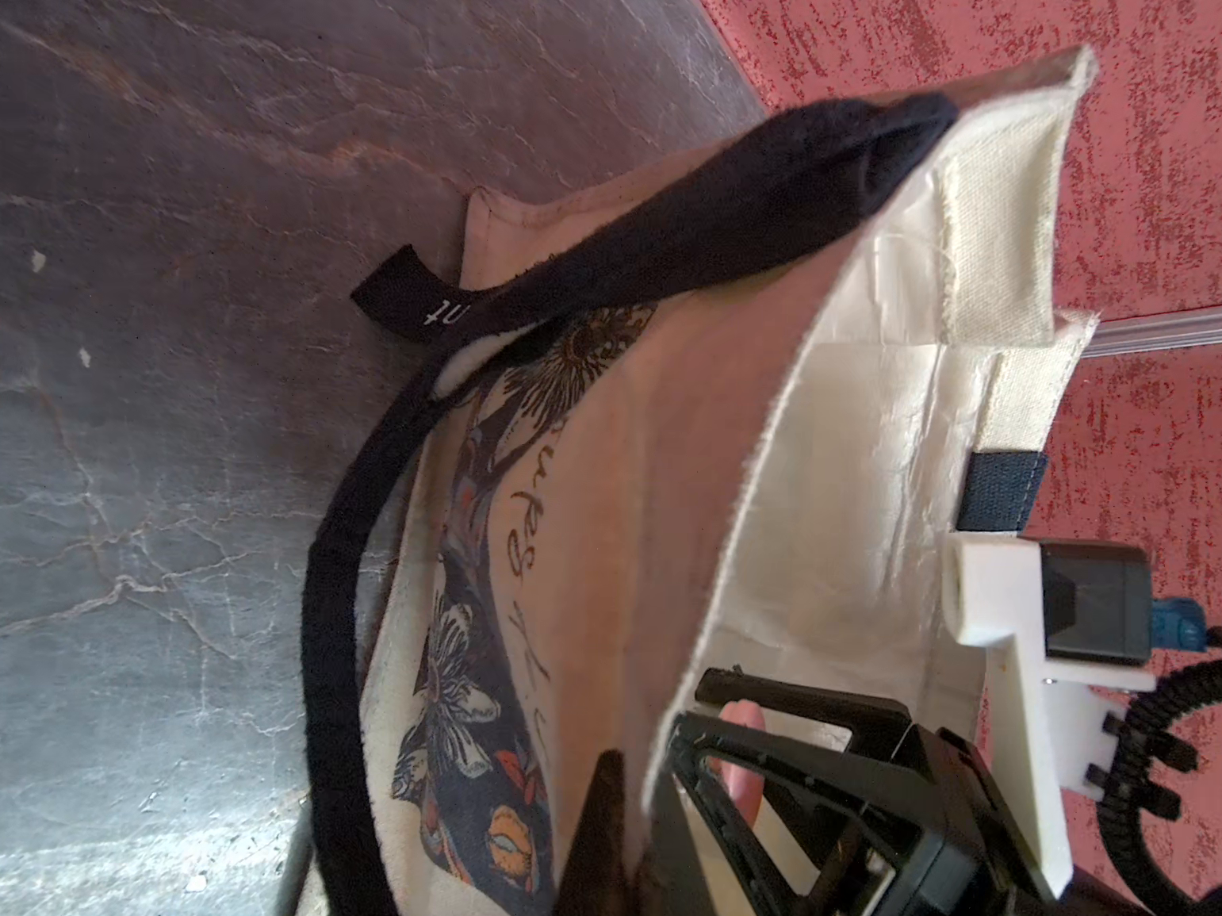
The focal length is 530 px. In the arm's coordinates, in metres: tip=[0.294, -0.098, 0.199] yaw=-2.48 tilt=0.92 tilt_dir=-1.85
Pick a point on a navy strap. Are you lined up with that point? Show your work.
Navy strap: pixel (335, 577)
Spot straight below the gripper: (567, 739)
Error right in the image: about 0.010 m (measured in the arm's xy plane; from this camera angle, the point appears left of the landing spot)
Error up in the image: about 0.011 m
Image right, in the arm's axes = (cos(yaw), sin(yaw)) = (cos(-2.48), sin(-2.48)) = (-0.789, -0.614)
Image up, in the arm's axes = (-sin(yaw), cos(yaw)) = (0.614, -0.789)
Move = error right * image right + error up * image up = 0.010 * (-0.789, -0.614) + 0.011 * (0.614, -0.789) = (-0.001, -0.015) m
New position = tip + move = (0.294, -0.098) + (-0.001, -0.015) = (0.293, -0.113) m
Length of the move = sqrt((-0.001)^2 + (-0.015)^2) = 0.015 m
Lined up (within 0.02 m)? 0.015 < 0.02, so yes
